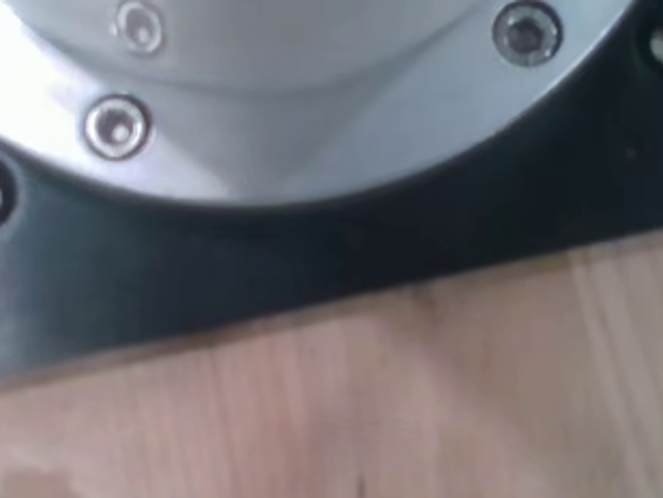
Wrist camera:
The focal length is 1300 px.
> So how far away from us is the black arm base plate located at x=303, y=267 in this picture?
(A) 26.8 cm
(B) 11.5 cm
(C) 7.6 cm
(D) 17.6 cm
D
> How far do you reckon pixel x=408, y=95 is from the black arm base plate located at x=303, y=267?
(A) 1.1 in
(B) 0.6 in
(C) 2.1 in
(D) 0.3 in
A
